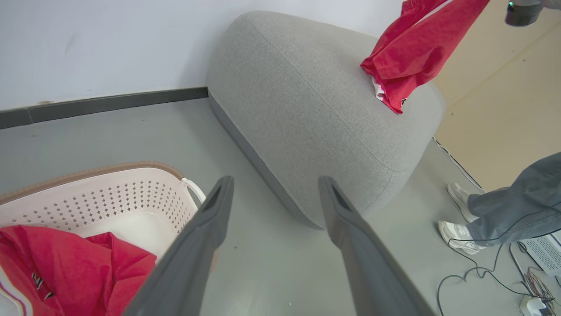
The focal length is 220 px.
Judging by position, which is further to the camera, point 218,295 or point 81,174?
point 218,295

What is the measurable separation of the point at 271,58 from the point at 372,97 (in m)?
0.235

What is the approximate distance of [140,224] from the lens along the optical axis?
1.374 ft

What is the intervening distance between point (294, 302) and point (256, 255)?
0.138 m

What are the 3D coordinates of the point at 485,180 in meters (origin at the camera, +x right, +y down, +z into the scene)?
(1.426, 0.195, 1.426)

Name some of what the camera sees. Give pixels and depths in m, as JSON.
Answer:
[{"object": "red clothing", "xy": [87, 267], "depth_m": 0.303}, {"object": "basket", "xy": [110, 197], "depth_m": 0.358}]

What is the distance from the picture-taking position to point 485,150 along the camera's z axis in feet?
4.543

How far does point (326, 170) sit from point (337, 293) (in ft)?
1.183

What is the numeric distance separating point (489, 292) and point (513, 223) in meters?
0.338

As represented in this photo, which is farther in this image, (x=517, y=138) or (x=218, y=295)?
(x=517, y=138)

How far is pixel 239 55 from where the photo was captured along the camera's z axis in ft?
1.631

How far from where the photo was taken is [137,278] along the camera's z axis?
0.329m

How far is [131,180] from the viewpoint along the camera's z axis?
14.22 inches

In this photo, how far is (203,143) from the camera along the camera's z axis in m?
0.622

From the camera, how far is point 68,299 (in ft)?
0.897

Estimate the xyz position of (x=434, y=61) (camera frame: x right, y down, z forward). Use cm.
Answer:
(30.2, -17.7, 40.8)

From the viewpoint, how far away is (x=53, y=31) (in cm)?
34.3

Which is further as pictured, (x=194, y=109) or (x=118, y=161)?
(x=194, y=109)
